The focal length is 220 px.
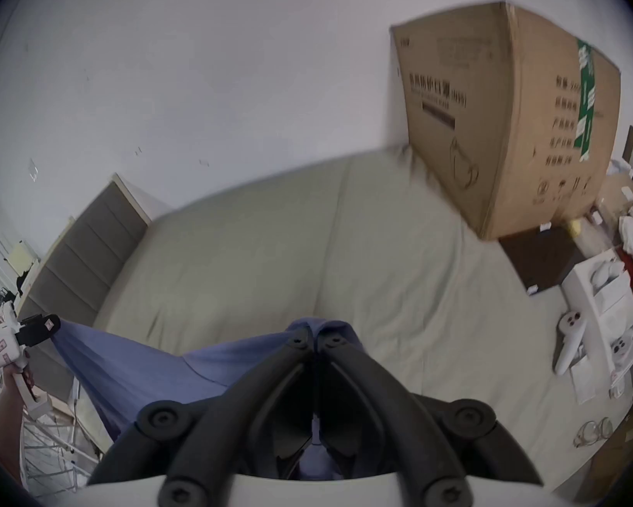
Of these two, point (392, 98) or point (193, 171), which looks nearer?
point (392, 98)

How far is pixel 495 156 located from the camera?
0.297 metres

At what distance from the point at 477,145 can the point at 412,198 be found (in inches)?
9.91

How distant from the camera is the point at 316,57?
573 millimetres

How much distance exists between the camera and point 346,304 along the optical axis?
43.1 centimetres

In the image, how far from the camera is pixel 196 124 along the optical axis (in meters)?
0.738

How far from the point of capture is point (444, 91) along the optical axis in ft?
1.255

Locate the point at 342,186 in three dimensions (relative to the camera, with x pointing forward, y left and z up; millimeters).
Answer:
(706, -89, 221)

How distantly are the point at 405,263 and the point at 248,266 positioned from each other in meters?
0.399

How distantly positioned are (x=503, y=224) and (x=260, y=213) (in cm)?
71.9

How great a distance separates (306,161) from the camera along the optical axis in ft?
2.957

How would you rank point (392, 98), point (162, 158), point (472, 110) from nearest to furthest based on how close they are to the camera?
point (472, 110)
point (392, 98)
point (162, 158)

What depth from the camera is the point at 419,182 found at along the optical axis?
62.0cm

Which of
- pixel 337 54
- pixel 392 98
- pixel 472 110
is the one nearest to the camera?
pixel 472 110

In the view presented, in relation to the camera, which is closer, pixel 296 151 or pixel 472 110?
pixel 472 110

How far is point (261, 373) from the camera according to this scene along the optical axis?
2.82 inches

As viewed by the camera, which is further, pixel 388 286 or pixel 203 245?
pixel 203 245

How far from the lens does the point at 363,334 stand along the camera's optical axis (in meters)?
0.382

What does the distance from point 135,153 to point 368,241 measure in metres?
1.185

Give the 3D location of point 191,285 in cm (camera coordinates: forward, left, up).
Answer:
(59.2, 37.7, -10.1)

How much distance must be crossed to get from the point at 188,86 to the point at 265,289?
0.849 m

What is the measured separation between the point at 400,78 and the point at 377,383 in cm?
94.4

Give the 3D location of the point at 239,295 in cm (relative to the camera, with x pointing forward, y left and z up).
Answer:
(51.8, 19.2, -10.6)
